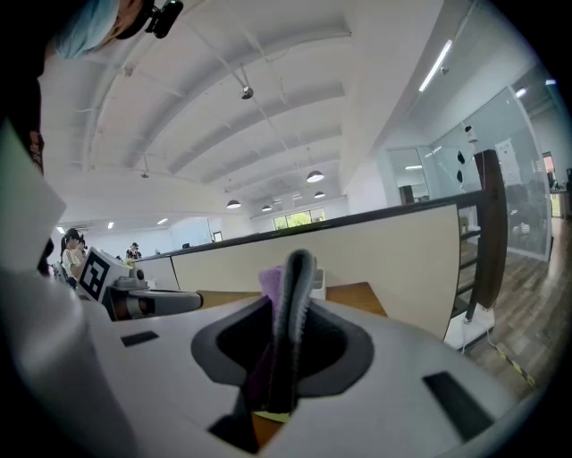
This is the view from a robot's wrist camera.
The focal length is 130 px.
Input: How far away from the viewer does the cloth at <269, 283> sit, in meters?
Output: 0.10 metres.
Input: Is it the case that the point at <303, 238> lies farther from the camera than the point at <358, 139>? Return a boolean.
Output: False
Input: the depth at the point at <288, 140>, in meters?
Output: 3.75 metres.
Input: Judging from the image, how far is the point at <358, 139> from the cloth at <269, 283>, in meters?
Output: 3.71 metres.
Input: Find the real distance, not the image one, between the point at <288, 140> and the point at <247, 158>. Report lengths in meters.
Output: 1.49 metres.
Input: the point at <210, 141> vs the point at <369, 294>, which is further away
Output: The point at <210, 141>.
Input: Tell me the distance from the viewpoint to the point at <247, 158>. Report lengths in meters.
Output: 4.15 metres.
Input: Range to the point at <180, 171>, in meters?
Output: 3.64 metres.
